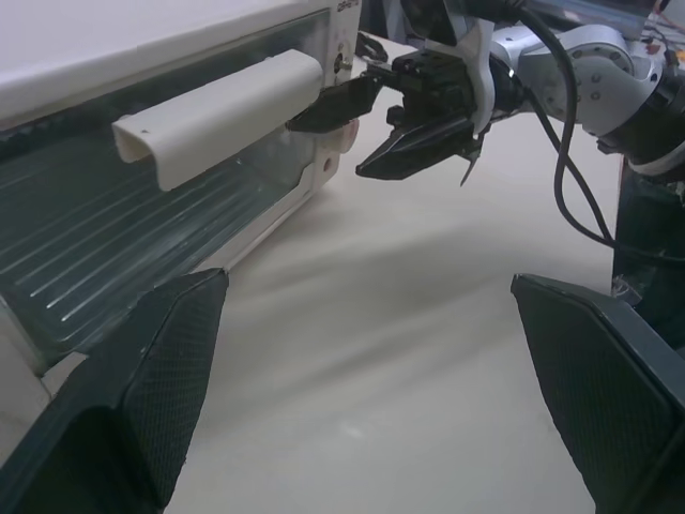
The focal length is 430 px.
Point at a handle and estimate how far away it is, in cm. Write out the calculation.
Pixel: (218, 117)
Edge pixels: (209, 83), (237, 152)
Size in pixels = sqrt((237 - 209)^2 + (152 - 83)^2) = 74 px
True size: about 3.2 cm
Depth = focal length * true size / size in pixels = 430 * 3.2 / 74 = 18.6 cm
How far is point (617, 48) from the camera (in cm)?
25.0
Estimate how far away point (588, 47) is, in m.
0.25
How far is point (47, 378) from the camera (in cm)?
18.8
